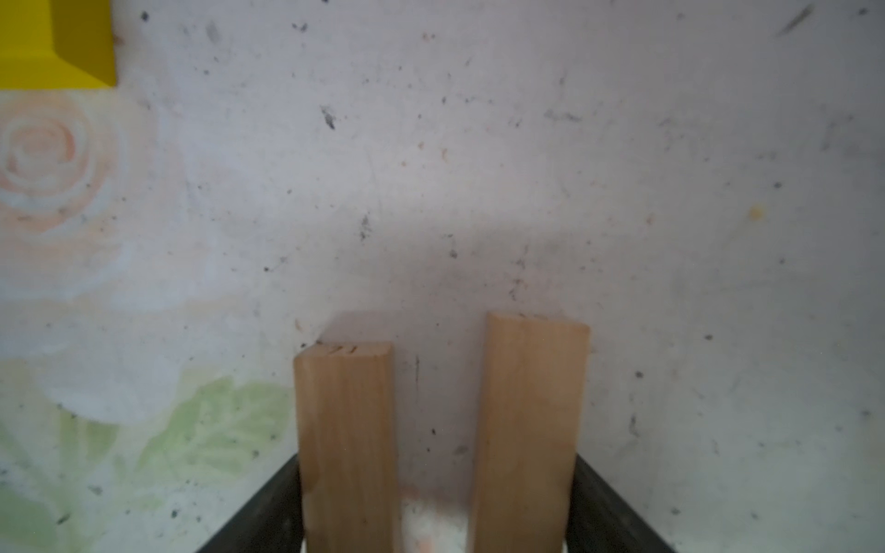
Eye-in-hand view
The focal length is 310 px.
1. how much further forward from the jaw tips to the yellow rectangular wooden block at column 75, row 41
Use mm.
38 millimetres.
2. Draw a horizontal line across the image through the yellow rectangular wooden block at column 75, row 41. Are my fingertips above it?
No.
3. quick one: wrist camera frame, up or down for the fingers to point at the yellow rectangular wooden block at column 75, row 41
Up.
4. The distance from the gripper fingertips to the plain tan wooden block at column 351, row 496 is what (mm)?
25 millimetres.
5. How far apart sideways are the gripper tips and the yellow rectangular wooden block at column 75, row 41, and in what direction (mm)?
90 millimetres to the left.
